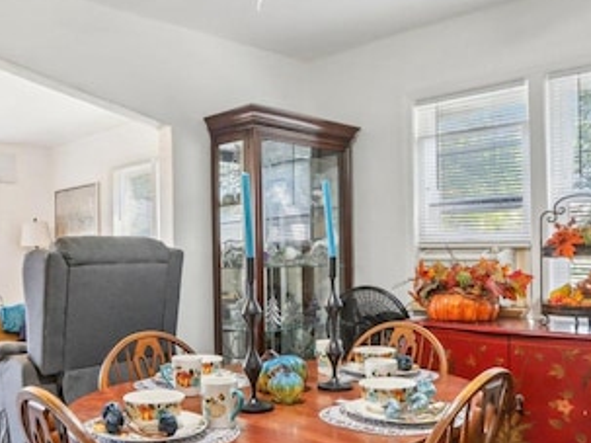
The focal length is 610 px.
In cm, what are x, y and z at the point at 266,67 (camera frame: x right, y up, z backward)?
(-20, 101, -403)

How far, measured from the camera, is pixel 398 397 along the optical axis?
1677mm

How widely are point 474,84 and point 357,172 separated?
2.90 ft

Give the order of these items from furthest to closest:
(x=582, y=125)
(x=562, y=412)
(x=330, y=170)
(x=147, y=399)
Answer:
(x=330, y=170) → (x=582, y=125) → (x=562, y=412) → (x=147, y=399)

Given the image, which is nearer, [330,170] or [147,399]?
[147,399]

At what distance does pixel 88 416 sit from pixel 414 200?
2449mm

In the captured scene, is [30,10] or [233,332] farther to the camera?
[233,332]

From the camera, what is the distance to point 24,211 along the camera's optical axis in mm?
6810

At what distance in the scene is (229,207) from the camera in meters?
3.56

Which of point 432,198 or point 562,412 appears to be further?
point 432,198

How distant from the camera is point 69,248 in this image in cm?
264

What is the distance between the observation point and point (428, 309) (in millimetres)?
3008

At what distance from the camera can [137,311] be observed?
9.57 ft

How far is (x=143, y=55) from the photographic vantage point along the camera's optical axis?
131 inches

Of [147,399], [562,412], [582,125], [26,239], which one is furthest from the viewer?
[26,239]

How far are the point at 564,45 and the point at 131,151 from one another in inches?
161

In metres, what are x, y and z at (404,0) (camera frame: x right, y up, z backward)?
(0.55, 1.14, -3.25)

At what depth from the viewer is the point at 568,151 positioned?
3.14m

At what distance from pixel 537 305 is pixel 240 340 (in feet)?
5.28

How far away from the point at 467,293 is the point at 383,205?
103 cm

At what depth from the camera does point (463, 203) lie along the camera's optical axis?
3490 millimetres

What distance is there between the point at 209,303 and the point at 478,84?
1944 millimetres

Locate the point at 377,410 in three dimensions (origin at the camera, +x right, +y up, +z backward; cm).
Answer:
(23, -53, -170)
